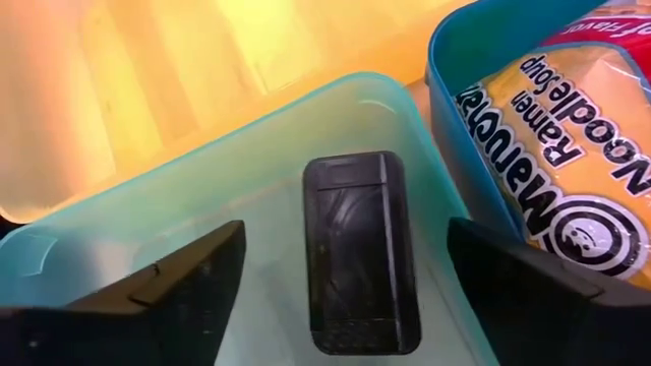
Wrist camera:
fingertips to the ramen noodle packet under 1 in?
no
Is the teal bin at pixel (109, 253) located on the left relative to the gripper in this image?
yes
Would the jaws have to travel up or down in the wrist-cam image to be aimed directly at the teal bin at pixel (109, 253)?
down
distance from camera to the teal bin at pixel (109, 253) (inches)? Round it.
8 in
